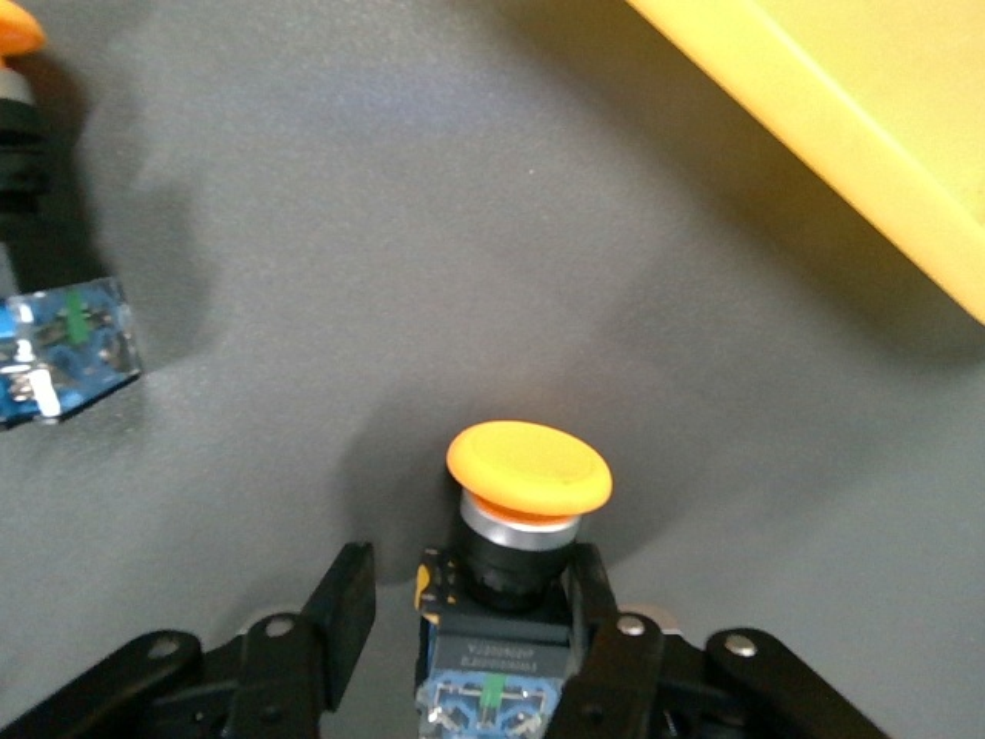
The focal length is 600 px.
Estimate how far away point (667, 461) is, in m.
0.166
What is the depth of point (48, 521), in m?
0.151
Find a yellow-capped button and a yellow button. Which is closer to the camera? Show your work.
Yellow-capped button: pixel (28, 31), depth ≈ 11.0 cm
Yellow button: pixel (528, 468), depth ≈ 13.3 cm
Depths: 11.0 < 13.3
Answer: yellow-capped button
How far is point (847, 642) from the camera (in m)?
0.189
